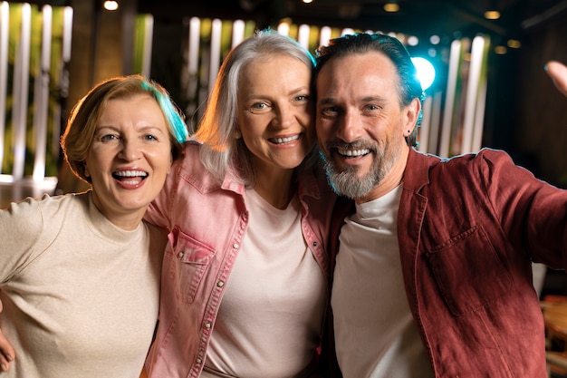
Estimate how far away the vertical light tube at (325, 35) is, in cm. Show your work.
Edge pixels: (326, 26), (324, 45)
Actual size ≈ 35.0 cm
Size in the image = √((326 - 324)² + (45 - 26)²) = 19 px
Focal length ≈ 560 px
Distance from the camera = focal length · actual size / size in the image = 560 · 35.0 / 19 = 1031.6 cm
